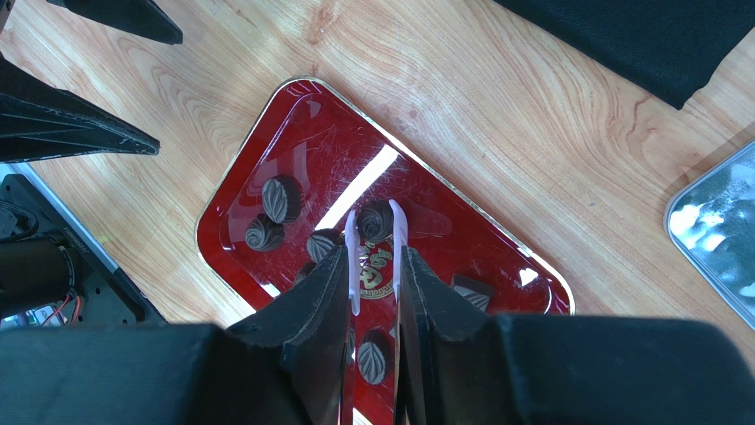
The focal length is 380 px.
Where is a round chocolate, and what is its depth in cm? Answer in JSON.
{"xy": [376, 213], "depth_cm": 25.8}
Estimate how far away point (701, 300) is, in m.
0.22
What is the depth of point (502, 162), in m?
0.24
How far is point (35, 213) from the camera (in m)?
0.36
